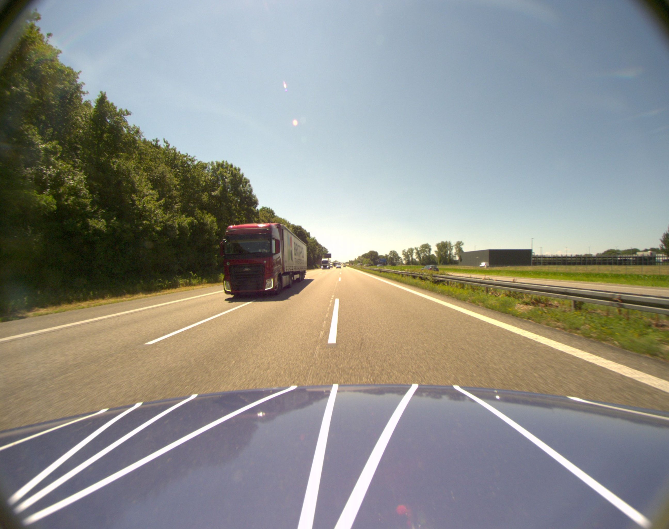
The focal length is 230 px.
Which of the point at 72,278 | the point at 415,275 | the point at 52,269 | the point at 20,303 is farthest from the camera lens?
the point at 415,275

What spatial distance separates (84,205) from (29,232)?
317cm

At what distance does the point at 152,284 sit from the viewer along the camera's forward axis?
56.6 feet

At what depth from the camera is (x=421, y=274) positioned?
59.6 feet

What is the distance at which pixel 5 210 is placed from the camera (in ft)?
32.7

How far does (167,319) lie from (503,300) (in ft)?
38.6

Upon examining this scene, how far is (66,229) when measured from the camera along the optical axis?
12096 millimetres

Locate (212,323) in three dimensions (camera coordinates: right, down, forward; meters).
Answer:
(-3.74, 1.69, 7.13)

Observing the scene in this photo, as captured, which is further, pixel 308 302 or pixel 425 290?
pixel 425 290

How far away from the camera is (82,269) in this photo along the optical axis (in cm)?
1372

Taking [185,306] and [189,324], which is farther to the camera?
[185,306]

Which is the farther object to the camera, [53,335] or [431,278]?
[431,278]

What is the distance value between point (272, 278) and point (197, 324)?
469 centimetres

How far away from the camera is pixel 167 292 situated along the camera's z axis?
52.4 feet

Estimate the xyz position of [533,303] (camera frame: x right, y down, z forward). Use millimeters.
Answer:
(6894, 1275, 8176)

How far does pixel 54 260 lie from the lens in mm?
12467

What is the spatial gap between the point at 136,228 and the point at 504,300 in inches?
878

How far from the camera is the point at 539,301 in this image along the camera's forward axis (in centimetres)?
874

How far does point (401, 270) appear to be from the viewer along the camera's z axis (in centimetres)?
2549

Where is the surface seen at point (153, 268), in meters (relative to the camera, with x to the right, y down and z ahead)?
(-14.62, 0.09, 18.80)

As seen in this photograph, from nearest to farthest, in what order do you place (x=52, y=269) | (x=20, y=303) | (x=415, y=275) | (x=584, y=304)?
(x=584, y=304)
(x=20, y=303)
(x=52, y=269)
(x=415, y=275)

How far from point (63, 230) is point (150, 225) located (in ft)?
15.5

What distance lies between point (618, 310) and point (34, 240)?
21106 millimetres
